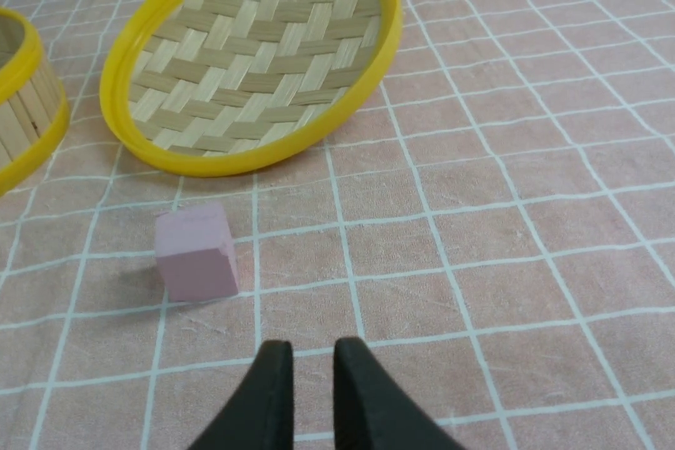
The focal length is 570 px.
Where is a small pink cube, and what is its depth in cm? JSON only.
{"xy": [195, 255], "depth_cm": 26.4}
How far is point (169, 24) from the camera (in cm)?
45.6
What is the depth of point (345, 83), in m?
0.369
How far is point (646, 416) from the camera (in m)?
0.211
